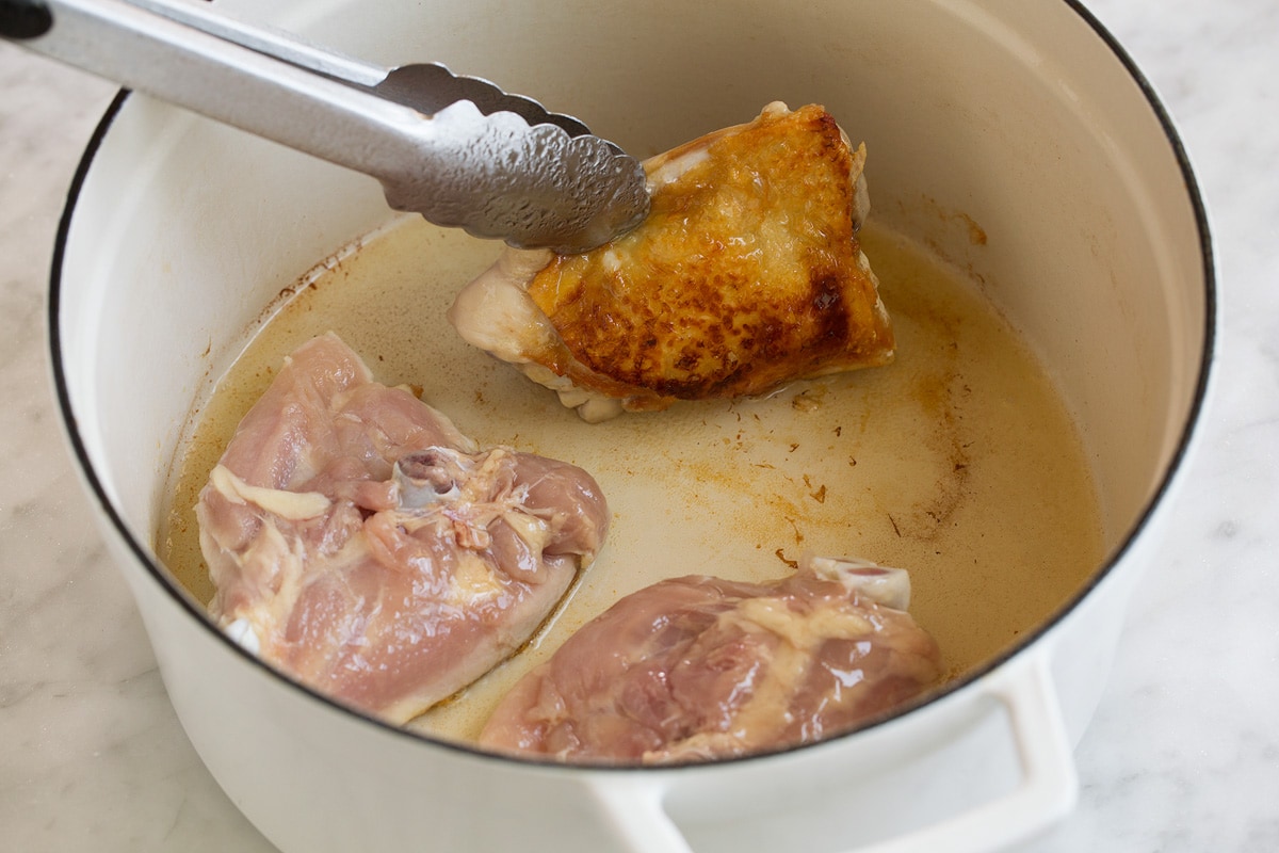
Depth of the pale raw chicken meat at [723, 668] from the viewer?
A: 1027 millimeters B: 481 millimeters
B: 481 millimeters
